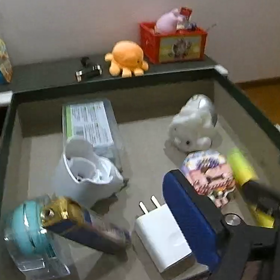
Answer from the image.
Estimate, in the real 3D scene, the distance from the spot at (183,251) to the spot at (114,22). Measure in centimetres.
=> Around 117.0 centimetres.
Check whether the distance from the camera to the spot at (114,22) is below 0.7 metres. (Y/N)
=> N.
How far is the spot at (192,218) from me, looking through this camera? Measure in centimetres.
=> Around 9.3 centimetres.
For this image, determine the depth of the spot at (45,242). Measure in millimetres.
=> Around 133 millimetres.
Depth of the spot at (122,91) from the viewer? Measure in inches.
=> Around 10.9 inches.
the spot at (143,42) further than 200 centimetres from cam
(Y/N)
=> N.
